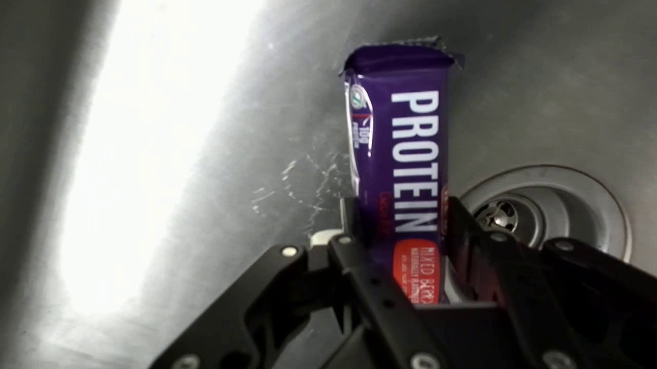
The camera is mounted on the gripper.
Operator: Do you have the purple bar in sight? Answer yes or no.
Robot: yes
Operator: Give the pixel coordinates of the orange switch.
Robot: The camera can't see the orange switch from here.
